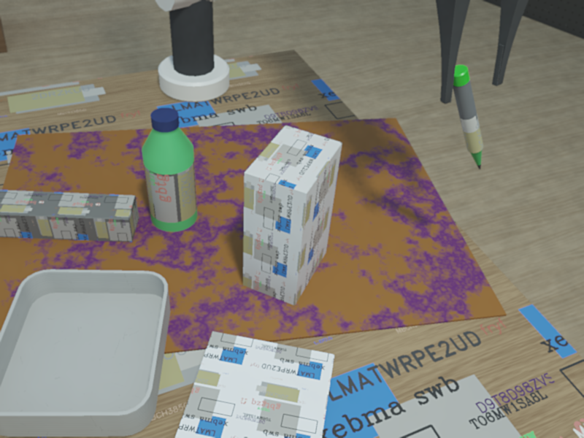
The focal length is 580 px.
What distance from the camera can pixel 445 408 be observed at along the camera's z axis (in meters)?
0.56

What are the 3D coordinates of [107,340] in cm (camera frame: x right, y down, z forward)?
(-18.6, 12.2, 58.7)

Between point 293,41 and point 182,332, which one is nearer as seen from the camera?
point 182,332

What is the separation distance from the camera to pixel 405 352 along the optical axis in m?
0.61

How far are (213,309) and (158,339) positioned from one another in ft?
0.29

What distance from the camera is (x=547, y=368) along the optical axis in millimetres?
603

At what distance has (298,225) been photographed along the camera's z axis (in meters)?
0.56

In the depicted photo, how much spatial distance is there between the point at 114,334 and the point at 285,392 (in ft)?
0.62

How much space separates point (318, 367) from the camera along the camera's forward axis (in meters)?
0.56

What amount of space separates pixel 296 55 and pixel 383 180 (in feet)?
1.27

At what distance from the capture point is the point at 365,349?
60.6 centimetres

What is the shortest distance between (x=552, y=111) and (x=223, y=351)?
7.469 ft

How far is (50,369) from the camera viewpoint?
55.8 centimetres

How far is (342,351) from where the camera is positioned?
0.60 m

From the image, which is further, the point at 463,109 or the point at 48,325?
the point at 48,325

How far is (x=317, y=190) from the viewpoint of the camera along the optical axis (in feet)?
1.85

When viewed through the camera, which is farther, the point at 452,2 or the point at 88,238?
the point at 88,238

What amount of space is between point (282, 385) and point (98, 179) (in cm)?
40.1

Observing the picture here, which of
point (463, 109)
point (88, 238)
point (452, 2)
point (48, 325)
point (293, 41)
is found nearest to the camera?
point (452, 2)

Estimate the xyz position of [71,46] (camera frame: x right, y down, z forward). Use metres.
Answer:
(-0.980, -0.766, 2.585)

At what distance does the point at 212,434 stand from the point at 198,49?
2.000 feet

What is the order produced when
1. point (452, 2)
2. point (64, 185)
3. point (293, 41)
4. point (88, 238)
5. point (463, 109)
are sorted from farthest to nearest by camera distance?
point (293, 41) > point (64, 185) > point (88, 238) > point (463, 109) > point (452, 2)

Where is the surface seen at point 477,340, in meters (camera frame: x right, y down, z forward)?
(0.198, 0.130, 0.624)
